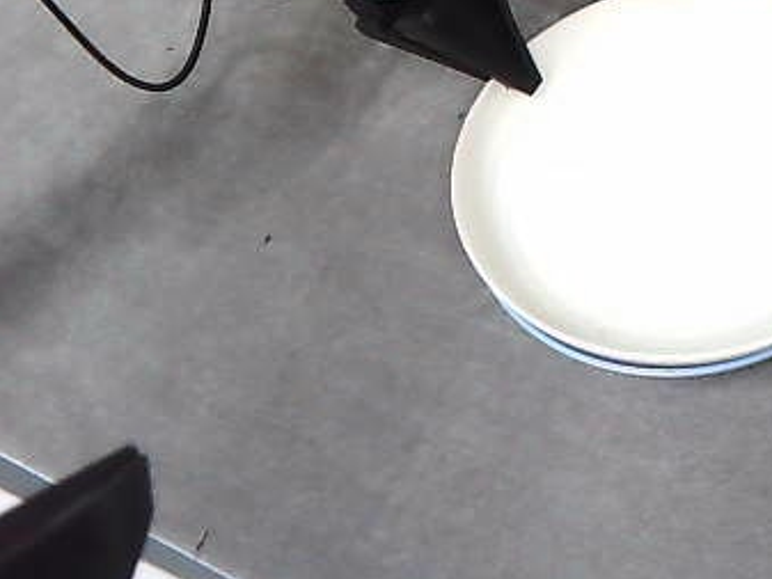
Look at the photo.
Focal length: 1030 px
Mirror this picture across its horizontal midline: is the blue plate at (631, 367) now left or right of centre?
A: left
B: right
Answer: B
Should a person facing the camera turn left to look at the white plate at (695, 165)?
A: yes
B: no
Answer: A
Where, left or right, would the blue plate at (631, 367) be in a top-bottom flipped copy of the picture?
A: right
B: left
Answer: A
